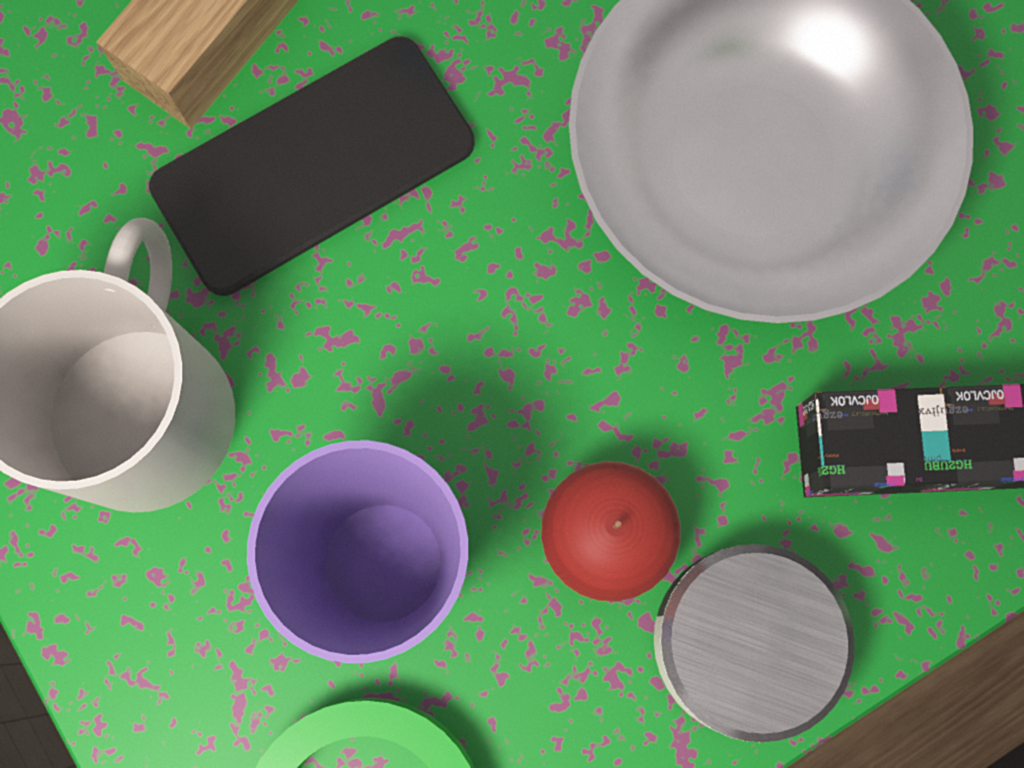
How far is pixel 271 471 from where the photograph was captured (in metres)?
0.581

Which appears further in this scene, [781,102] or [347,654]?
[781,102]

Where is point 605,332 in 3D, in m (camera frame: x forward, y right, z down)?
(0.595, 0.045, -0.025)

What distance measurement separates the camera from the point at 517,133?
24.20 inches

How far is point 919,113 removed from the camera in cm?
59.1

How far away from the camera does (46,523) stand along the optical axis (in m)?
0.576

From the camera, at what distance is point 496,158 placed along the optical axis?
0.612 m

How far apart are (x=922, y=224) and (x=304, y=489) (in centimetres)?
30.9

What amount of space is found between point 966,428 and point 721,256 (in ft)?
0.456

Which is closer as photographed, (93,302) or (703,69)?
(93,302)

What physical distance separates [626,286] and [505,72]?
0.127 m

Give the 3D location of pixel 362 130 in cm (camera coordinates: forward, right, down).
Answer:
(60.6, -7.4, -12.6)

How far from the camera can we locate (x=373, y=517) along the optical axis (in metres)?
0.573

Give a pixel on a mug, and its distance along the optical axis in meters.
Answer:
(109, 385), 0.585 meters

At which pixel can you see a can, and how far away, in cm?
[754, 643], 53.2 cm

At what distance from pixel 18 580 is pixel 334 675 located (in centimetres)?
15.5

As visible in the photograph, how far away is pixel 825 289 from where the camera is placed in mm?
574

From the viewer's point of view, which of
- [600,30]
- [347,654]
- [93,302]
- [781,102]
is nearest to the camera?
[347,654]

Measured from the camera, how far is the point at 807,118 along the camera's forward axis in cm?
61.3
